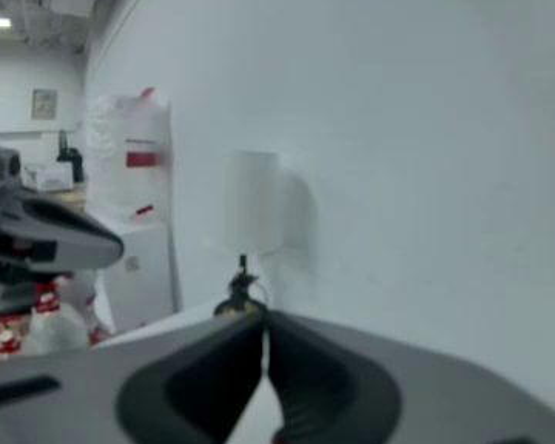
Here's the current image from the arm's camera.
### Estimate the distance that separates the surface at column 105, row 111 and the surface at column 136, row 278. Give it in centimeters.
Approximately 64.4 centimeters.

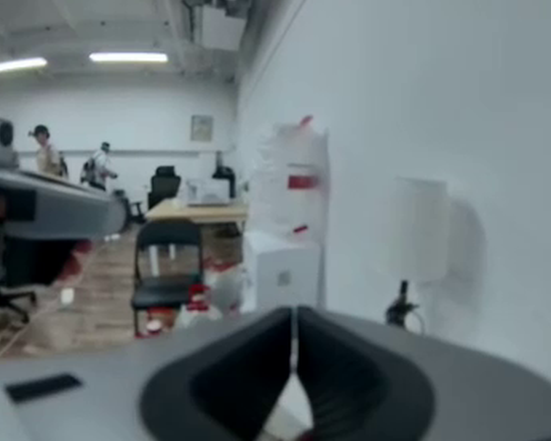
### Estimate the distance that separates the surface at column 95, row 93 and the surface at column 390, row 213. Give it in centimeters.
Approximately 588.9 centimeters.

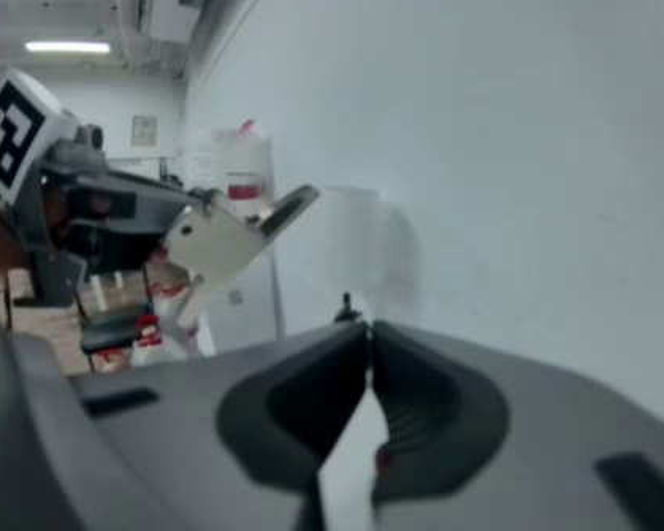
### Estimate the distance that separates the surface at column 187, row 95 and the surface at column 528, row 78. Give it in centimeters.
Approximately 481.5 centimeters.

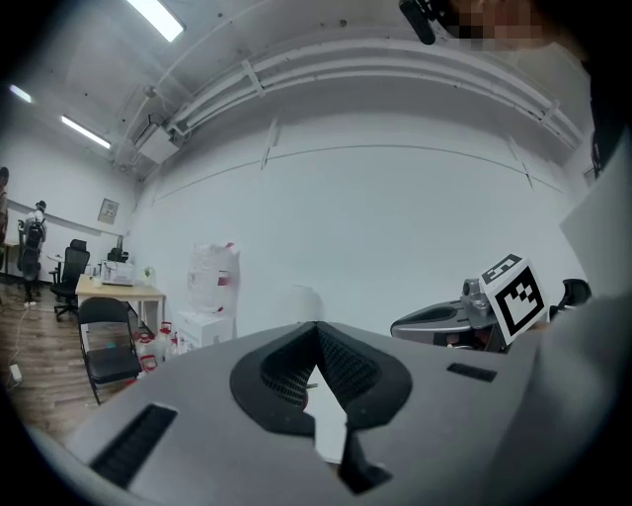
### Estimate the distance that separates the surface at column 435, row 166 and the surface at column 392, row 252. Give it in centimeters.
Approximately 71.7 centimeters.

